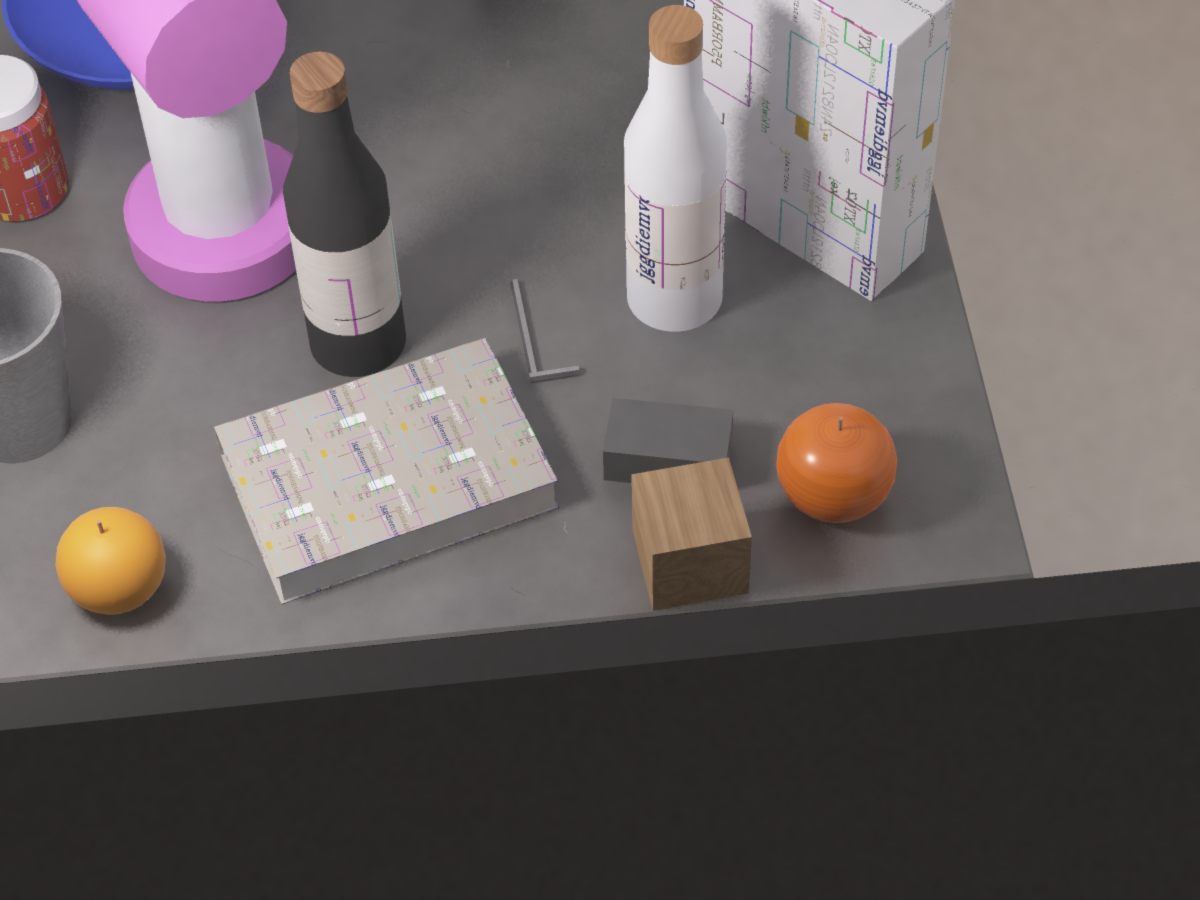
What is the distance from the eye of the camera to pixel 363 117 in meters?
1.684

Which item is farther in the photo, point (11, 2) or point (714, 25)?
point (11, 2)

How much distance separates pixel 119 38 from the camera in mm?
1435

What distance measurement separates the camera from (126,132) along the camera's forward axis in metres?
1.680

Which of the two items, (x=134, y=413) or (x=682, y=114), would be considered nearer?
(x=682, y=114)

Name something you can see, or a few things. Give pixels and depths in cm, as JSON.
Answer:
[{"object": "cube", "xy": [691, 533], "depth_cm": 140.7}, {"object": "bottle", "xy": [675, 183], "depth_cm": 146.1}]

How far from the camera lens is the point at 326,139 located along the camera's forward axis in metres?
1.406

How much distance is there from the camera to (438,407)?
1500mm

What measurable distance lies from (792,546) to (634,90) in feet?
1.258

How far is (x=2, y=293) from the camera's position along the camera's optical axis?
59.01 inches

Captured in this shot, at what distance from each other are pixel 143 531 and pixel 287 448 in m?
0.106

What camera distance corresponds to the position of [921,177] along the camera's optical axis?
5.029 feet

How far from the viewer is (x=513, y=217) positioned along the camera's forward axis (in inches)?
64.08

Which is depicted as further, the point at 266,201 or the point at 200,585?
the point at 266,201

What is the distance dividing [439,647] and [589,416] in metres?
0.598

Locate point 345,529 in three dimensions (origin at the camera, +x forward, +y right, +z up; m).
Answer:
(1.448, -0.146, -0.046)

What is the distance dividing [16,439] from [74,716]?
1.958 feet

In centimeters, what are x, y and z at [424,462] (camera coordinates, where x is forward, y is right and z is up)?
(147.6, -10.2, -0.7)
